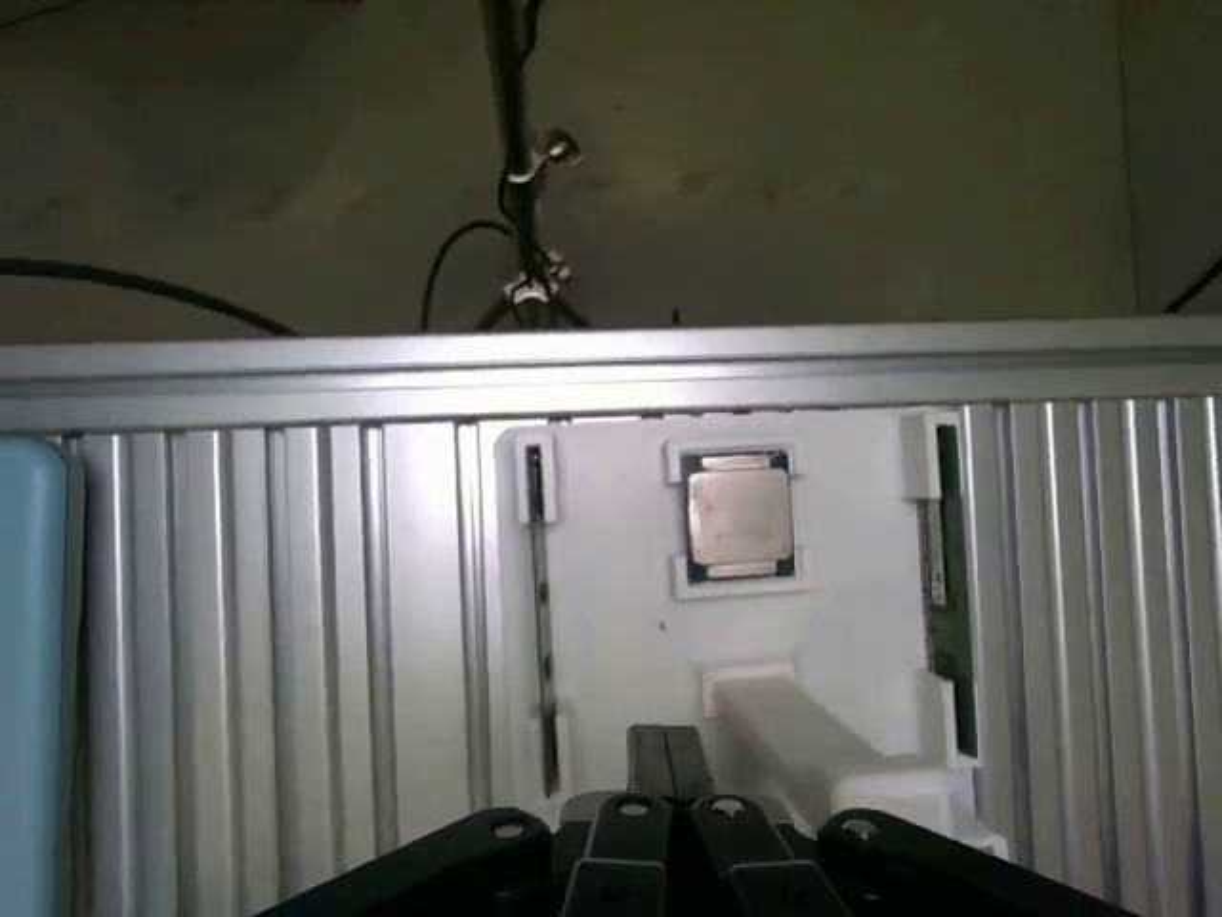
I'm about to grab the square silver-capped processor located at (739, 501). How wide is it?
My estimate is 1.7 in.
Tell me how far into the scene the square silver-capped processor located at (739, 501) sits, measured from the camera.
Looks like 12.1 in.
